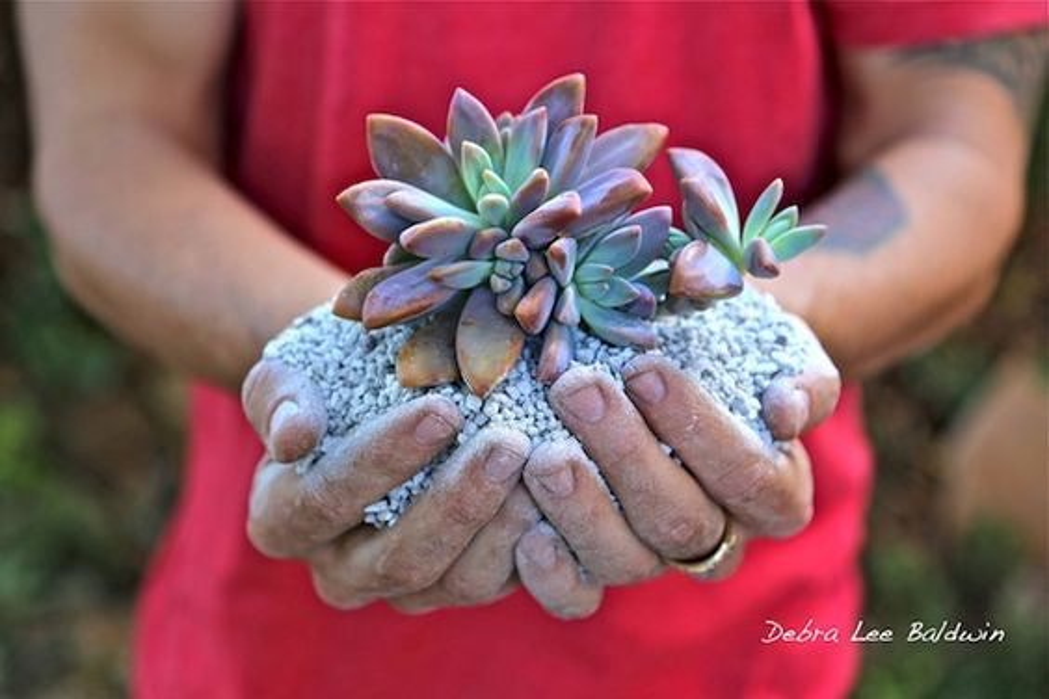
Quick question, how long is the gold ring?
I'd put the gold ring at 0.020m.
